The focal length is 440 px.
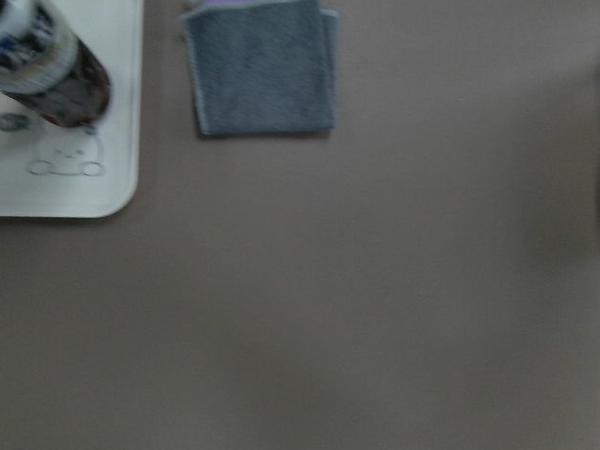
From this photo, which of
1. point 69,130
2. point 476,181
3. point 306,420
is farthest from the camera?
point 476,181

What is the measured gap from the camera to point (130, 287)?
38.8 centimetres

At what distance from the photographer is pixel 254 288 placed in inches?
15.97

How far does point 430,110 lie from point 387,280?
0.562 ft

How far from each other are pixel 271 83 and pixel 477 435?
1.296 ft

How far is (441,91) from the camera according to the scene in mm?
437

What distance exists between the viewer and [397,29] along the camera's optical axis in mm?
430

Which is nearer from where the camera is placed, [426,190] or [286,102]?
[286,102]

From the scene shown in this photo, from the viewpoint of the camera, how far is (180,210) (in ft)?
1.296

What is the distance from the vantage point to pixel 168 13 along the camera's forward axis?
1.293 ft

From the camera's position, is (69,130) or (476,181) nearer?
(69,130)

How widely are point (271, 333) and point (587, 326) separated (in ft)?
1.089

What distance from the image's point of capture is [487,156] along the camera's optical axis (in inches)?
17.53

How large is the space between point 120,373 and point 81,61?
0.256 meters

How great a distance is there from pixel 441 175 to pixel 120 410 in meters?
0.366

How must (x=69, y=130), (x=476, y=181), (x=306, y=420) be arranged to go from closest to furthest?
(x=69, y=130)
(x=306, y=420)
(x=476, y=181)

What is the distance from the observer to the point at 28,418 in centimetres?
37.3

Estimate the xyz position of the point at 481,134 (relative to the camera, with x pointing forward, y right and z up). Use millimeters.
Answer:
(444, 181, 91)

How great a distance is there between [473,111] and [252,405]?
35.4cm

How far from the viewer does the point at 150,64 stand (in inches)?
15.39

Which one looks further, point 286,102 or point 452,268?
point 452,268

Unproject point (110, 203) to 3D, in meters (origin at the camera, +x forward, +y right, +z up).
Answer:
(0.383, -0.164, 0.019)

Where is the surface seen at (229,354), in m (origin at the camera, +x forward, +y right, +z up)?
(0.402, -0.064, -0.117)
